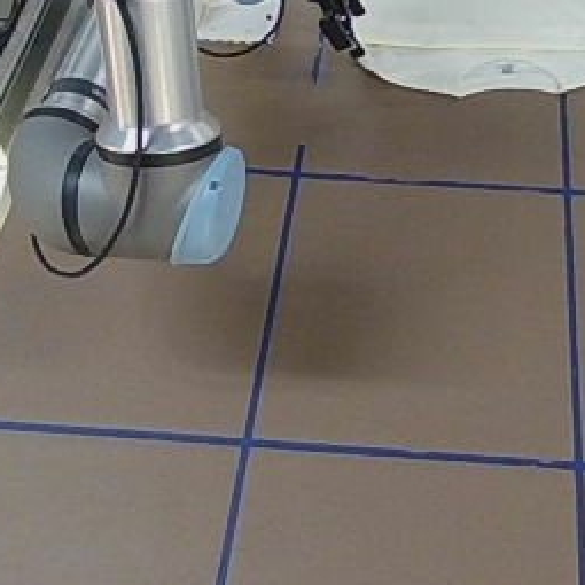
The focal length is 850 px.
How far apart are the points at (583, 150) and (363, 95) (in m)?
0.354
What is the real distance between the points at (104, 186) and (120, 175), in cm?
2.7
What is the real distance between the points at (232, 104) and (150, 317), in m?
0.379
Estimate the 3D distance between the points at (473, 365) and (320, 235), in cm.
28.6
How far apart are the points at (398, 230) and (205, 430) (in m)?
0.371
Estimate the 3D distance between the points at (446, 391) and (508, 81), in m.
0.533
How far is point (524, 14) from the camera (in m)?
1.443
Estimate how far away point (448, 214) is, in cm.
121.4
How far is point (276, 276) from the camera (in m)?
1.151
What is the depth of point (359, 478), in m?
0.997
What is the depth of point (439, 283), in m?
1.146
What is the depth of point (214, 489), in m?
0.989
